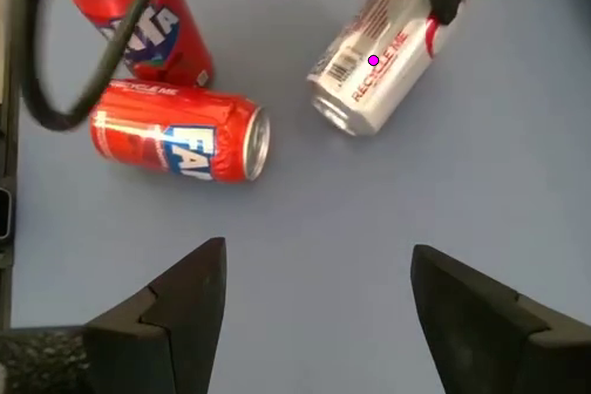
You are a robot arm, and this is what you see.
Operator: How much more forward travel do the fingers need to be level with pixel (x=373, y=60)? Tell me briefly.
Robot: About 15.7 cm.
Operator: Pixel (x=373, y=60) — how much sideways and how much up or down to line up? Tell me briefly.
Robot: The offset is 4.4 cm to the right and 5.3 cm up.
